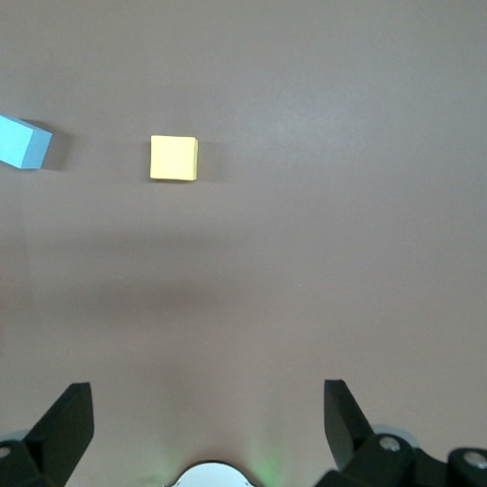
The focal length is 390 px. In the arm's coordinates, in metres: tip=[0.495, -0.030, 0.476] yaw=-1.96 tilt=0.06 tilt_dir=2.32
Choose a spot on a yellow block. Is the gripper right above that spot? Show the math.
Yellow block: pixel (172, 152)
Where the gripper would land: (232, 231)
Error right in the picture: about -0.082 m
Error up in the picture: about 0.122 m
Picture right, in the arm's axes = (cos(yaw), sin(yaw)) = (cos(-1.96), sin(-1.96)) = (-0.379, -0.925)
Picture up, in the arm's axes = (-sin(yaw), cos(yaw)) = (0.925, -0.379)
Move = error right * picture right + error up * picture up = -0.082 * (-0.379, -0.925) + 0.122 * (0.925, -0.379) = (0.144, 0.030) m
New position = tip + move = (0.495, -0.030) + (0.144, 0.030) = (0.639, 0.000) m
Length of the move = sqrt(0.144^2 + 0.030^2) = 0.147 m
Lined up (within 0.02 m)? 0.147 >= 0.02, so no
